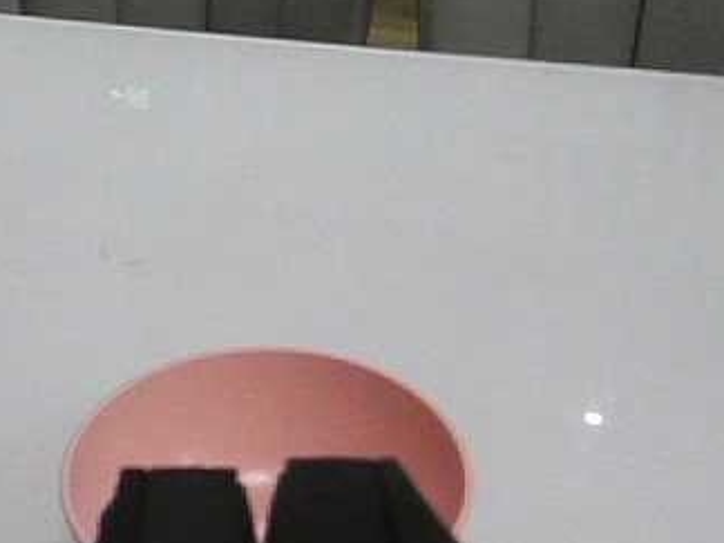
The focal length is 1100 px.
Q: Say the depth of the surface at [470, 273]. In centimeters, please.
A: About 60.1 cm
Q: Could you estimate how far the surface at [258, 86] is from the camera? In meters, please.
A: About 0.839 m
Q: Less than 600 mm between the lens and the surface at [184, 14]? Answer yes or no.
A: No
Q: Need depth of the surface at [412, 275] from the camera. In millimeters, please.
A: About 596 mm
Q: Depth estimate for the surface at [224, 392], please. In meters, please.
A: About 0.423 m
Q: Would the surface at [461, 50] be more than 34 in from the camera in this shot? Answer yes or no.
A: Yes
